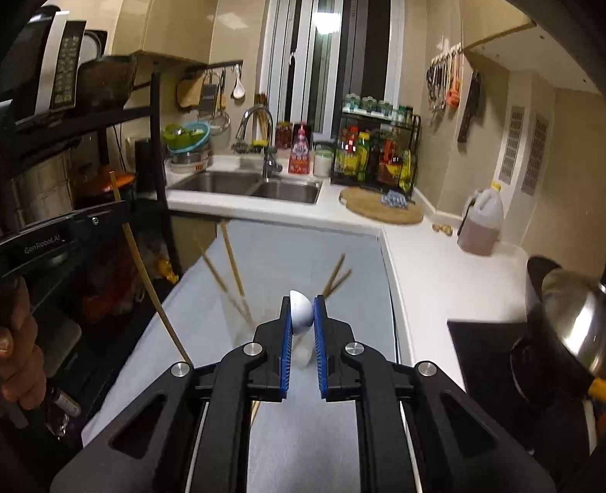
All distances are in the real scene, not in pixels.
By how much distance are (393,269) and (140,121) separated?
1.313m

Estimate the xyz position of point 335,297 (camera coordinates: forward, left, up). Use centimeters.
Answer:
(52.4, -7.3, -11.5)

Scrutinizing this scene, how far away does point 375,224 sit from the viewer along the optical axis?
2.488 feet

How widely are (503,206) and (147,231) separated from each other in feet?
4.575

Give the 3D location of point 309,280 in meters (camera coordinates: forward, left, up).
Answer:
(0.566, -0.016, -0.082)

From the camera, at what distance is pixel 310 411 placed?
0.298 meters

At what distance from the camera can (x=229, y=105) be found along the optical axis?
1121mm

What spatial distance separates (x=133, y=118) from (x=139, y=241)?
526 mm

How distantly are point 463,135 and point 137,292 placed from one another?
4.558 feet

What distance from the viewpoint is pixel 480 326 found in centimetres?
37.6

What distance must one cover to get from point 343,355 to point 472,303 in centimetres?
54.4

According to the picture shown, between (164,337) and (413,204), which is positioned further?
(413,204)

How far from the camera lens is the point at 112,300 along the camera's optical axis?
642mm

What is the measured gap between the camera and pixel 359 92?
108.0cm

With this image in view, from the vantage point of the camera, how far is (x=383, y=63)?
953 mm

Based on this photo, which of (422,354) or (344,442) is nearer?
(344,442)

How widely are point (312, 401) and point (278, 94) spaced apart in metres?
1.436

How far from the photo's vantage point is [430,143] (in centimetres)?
85.2

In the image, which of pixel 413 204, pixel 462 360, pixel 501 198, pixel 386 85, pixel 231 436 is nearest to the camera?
pixel 231 436

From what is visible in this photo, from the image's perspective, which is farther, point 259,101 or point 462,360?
point 259,101

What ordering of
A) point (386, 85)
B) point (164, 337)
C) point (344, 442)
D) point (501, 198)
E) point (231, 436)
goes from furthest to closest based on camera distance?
point (386, 85) → point (501, 198) → point (164, 337) → point (344, 442) → point (231, 436)

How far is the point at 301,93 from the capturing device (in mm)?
1146

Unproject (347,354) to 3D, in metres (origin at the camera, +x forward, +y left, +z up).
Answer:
(0.076, -0.016, -0.038)
